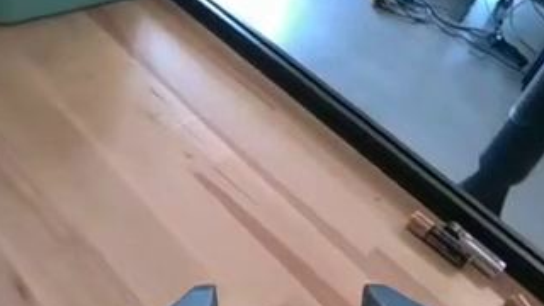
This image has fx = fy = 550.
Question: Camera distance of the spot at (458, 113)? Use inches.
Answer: around 96 inches

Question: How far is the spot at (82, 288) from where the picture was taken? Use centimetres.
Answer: around 29 centimetres

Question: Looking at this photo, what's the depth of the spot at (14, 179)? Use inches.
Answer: around 13 inches

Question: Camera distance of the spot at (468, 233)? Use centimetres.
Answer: around 41 centimetres

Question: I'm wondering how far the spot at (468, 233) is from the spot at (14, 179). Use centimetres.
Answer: around 32 centimetres

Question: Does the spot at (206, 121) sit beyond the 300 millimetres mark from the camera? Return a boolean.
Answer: true

